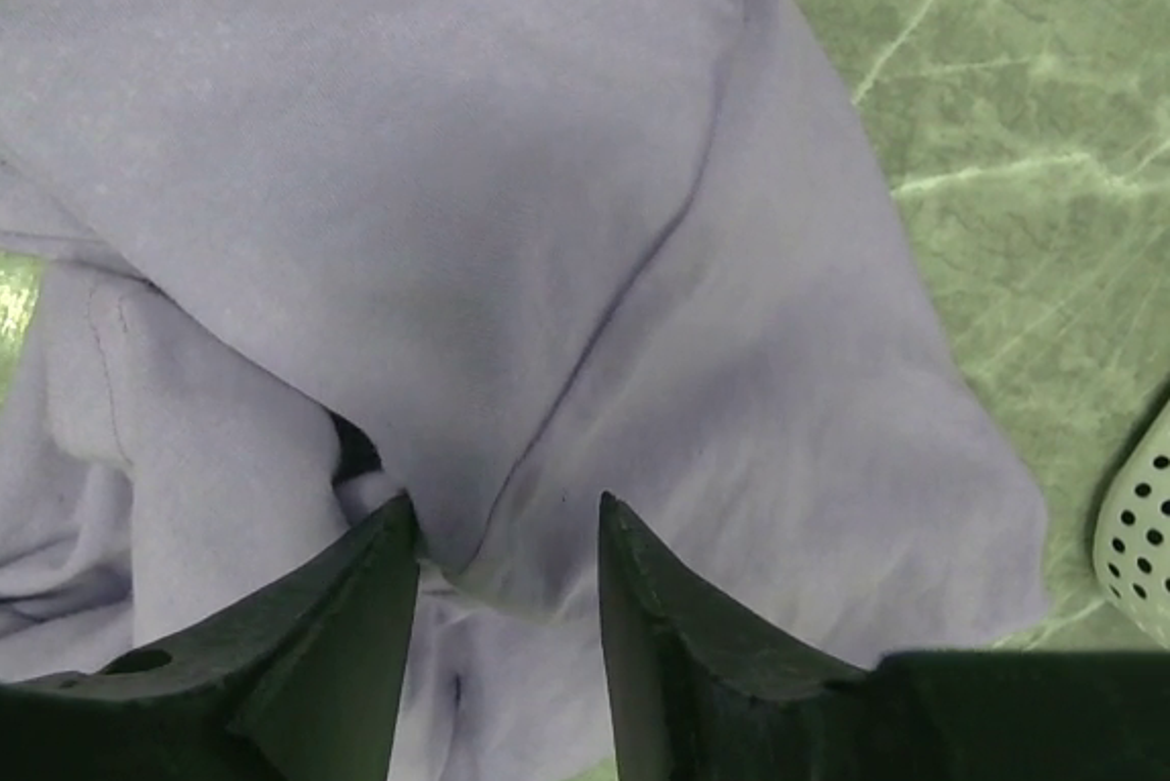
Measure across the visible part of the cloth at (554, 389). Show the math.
Real size: about 23.1 cm
Opposite edges: (13, 389), (967, 389)
Size in the image = 967 - 13 = 954 px
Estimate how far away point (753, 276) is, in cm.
17.2
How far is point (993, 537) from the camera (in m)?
0.211
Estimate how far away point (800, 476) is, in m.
0.185
